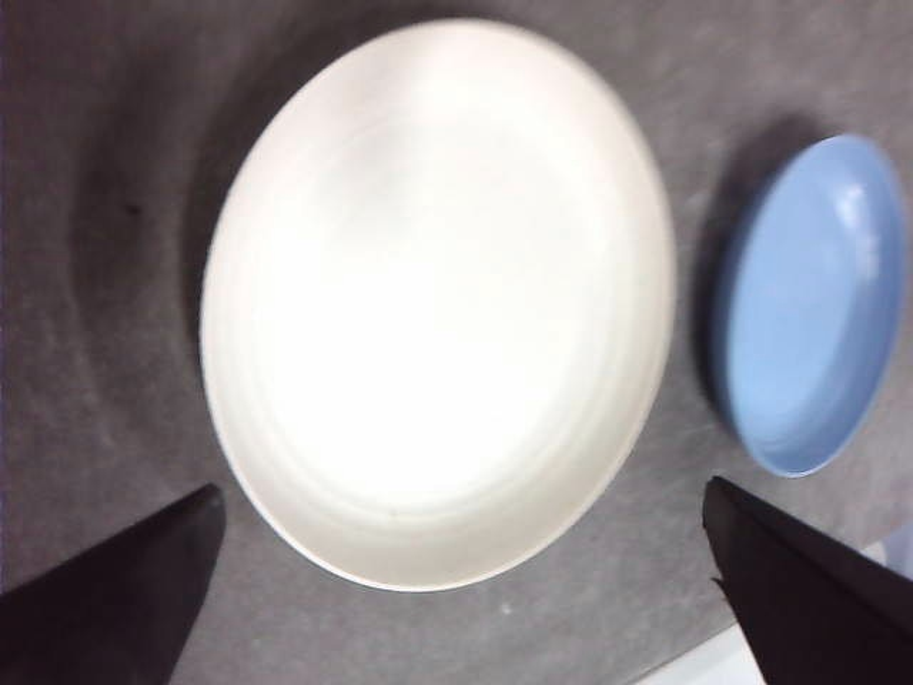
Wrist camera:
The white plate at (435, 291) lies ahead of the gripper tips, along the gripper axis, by 5.4 inches.
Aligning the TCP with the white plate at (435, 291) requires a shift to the left.
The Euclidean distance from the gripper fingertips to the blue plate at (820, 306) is 14.6 inches.
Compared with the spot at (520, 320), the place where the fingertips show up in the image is lower.
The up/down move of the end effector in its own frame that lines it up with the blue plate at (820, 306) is 2.0 inches down.
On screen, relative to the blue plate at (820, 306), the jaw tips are lower.
